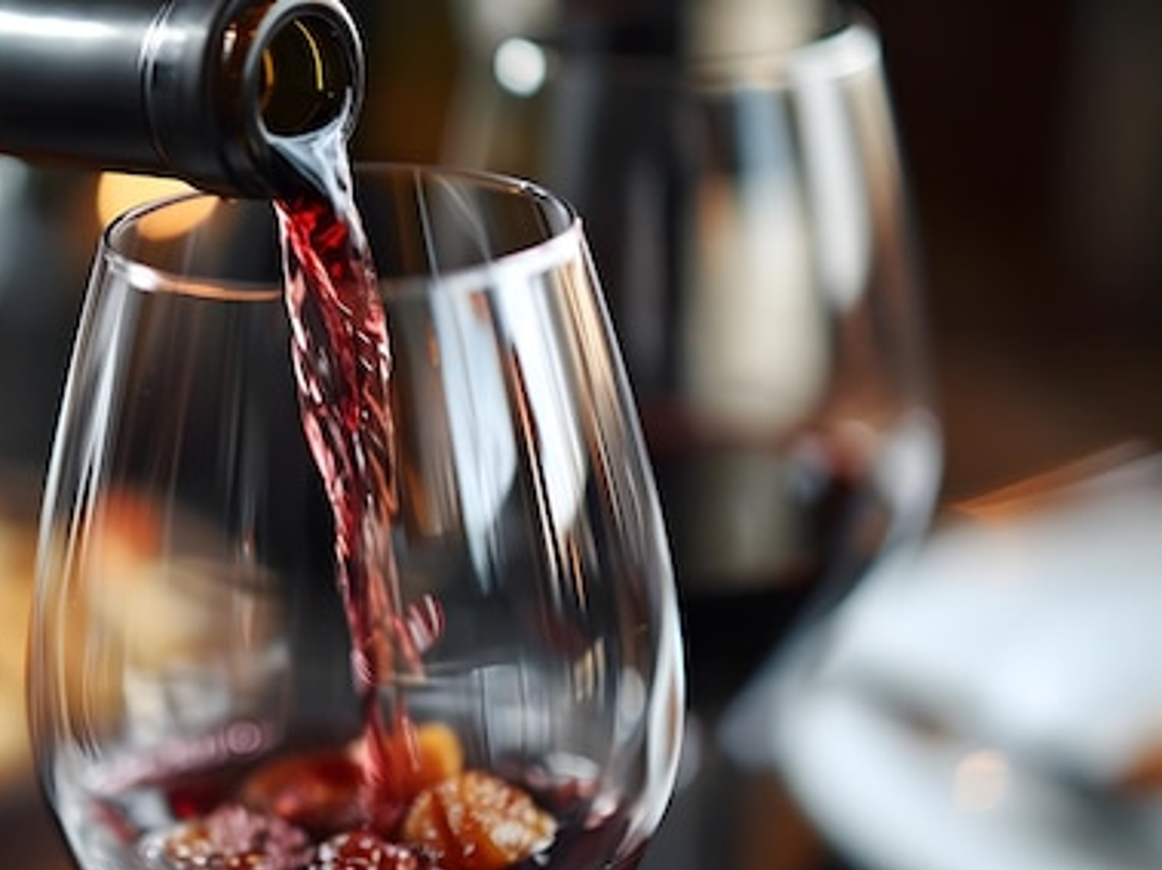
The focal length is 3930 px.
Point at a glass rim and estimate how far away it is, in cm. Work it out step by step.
Location: (387, 286)
Endpoints: (99, 255), (577, 225)
Size in pixels = √((577 - 99)² + (255 - 225)²) = 479 px
Physical size ≈ 7.1 cm
Depth = focal length · physical size / size in pixels = 3930 · 7.1 / 479 = 58.3 cm
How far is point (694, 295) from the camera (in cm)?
75.4
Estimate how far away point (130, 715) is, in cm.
62.5
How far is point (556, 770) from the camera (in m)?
0.609
